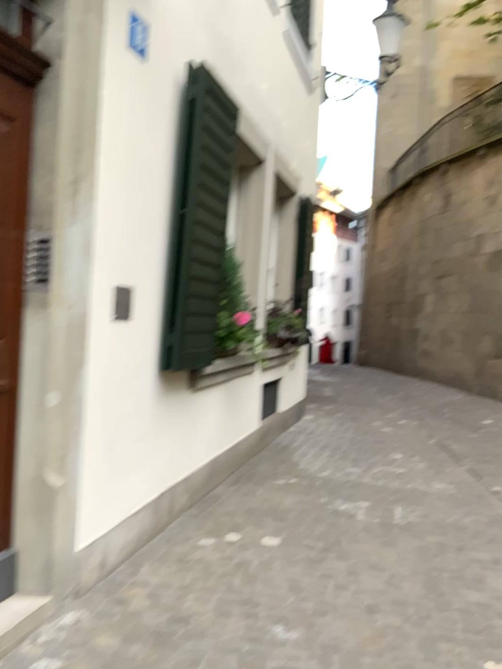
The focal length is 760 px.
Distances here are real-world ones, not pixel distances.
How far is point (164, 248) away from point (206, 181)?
49cm

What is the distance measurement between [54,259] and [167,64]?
1246 mm

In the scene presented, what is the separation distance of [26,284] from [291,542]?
200 centimetres

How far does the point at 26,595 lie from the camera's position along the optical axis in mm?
2768

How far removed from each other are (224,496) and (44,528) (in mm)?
1828

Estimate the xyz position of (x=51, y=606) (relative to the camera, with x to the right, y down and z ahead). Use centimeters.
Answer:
(-70, 96, 265)

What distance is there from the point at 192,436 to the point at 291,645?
1573mm

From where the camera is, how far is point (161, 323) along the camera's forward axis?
3.64 m

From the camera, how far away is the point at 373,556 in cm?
378

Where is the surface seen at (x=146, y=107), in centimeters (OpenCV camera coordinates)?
(-46, -101, 341)

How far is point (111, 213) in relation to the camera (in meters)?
3.02

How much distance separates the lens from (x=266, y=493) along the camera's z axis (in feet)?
15.7

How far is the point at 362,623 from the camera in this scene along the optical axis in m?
3.03

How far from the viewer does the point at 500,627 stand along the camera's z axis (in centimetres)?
303

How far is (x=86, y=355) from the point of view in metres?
2.97

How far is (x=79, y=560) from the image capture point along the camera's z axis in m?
3.06

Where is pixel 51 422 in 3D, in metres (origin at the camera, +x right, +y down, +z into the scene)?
(-0.76, 0.33, 2.89)
